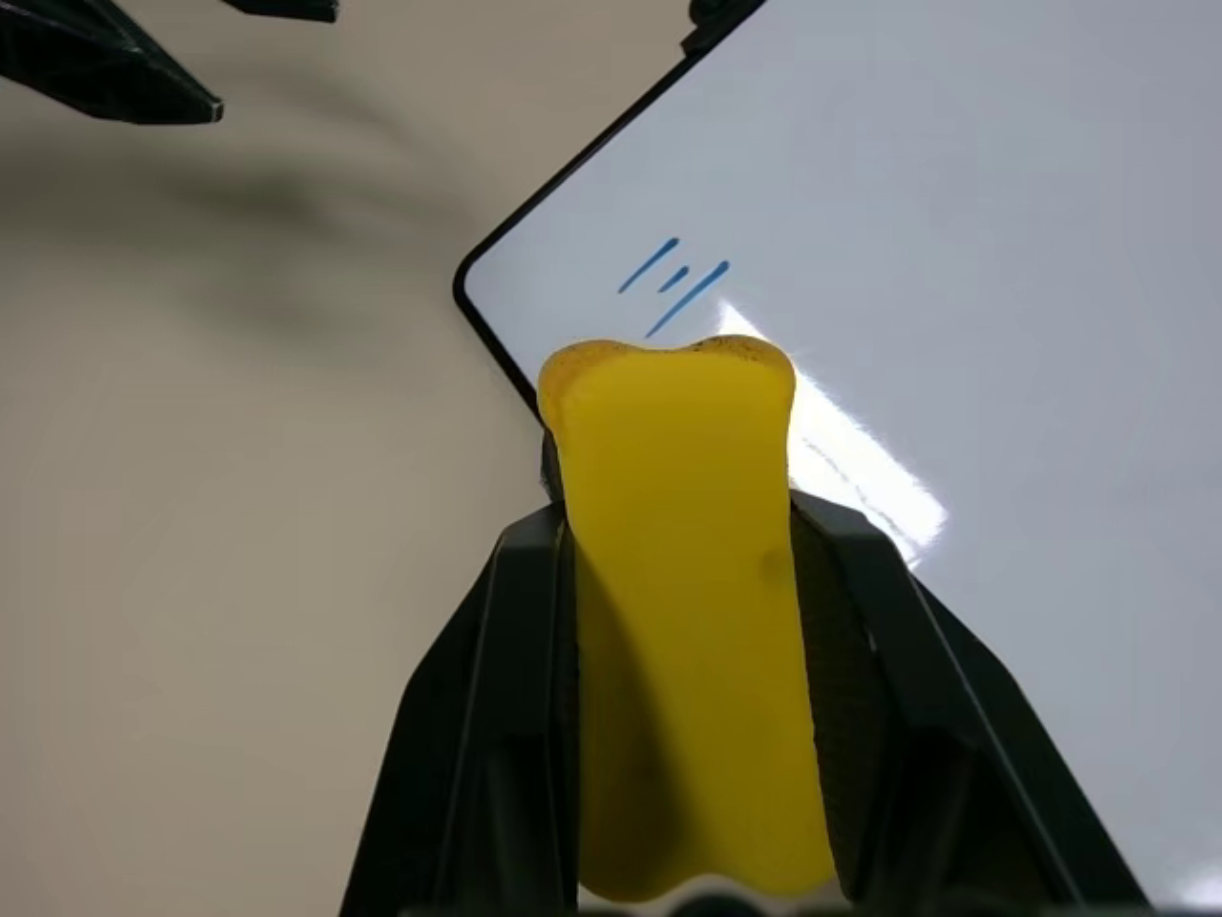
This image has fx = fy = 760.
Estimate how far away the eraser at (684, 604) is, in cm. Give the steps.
True size ≈ 5.9 cm
Opposite edges: (663, 349), (707, 873)
Size in pixels = √((707 − 663)² + (873 − 349)²) = 526 px
Distance from the camera = focal length × true size ÷ size in pixels = 760 × 5.9 ÷ 526 = 8.5 cm
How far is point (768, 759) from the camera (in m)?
0.085
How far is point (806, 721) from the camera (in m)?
0.087
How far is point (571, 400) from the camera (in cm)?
9.1
